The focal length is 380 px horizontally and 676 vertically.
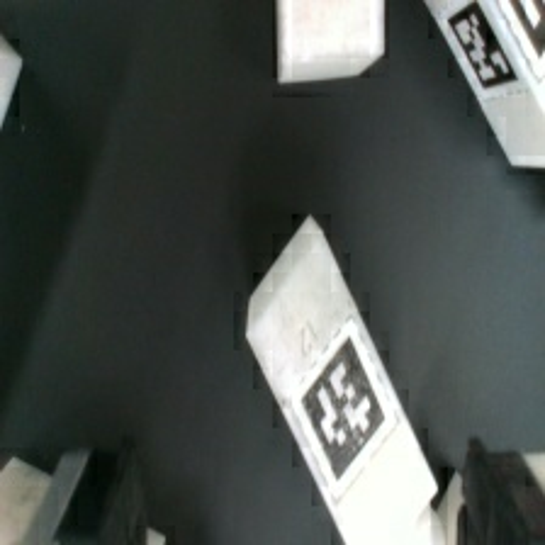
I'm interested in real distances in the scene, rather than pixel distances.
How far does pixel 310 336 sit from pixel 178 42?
0.250ft

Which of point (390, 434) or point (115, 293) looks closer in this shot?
point (390, 434)

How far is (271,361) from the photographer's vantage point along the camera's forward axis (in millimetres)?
120

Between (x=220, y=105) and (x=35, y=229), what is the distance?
2.90 inches

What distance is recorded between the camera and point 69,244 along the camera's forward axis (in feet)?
0.47

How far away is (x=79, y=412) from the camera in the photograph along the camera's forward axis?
15.1cm

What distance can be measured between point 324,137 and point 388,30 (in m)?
0.03

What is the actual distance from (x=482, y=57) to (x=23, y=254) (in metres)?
0.17

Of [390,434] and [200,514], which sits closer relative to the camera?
[390,434]

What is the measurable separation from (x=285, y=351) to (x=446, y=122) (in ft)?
0.26

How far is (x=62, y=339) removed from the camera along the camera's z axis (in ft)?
0.48

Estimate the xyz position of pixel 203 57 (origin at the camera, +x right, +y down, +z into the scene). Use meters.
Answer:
(-0.027, -0.043, 0.140)

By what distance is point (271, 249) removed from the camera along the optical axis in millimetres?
146

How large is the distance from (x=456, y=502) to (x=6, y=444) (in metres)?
0.18

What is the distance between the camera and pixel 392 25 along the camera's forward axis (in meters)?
0.14

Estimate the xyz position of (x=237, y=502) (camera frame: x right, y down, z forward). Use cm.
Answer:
(-1.6, 5.3, 15.6)

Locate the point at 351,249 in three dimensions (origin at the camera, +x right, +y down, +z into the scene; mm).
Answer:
(29, -4, 147)

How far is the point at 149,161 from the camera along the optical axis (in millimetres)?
143

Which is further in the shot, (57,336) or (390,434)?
(57,336)

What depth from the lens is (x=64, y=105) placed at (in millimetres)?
140

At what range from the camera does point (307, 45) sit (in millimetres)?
110
